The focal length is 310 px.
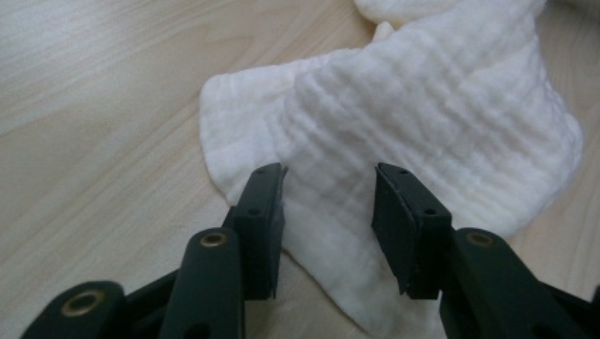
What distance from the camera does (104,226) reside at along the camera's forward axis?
101mm

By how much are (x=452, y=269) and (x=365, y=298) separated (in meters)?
0.03

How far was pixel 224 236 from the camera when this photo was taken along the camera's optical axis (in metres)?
0.07

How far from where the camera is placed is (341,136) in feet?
0.34

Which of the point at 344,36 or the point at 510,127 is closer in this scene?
the point at 510,127

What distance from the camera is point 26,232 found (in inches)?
3.78

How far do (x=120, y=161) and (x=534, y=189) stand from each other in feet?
0.51

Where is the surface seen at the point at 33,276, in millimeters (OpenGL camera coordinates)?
(-79, -32, -91)

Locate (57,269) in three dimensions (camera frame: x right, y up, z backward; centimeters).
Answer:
(-7.4, -3.1, -9.3)

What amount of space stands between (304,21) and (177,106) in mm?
90

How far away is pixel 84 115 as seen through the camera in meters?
0.12

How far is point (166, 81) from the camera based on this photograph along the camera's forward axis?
0.14m

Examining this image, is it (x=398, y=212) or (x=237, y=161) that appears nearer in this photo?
(x=398, y=212)

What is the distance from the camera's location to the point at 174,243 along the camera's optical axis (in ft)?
0.34

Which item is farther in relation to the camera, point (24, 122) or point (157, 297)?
point (24, 122)

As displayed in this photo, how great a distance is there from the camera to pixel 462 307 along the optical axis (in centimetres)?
6.2

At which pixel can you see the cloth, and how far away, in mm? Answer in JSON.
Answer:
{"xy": [425, 120], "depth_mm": 110}
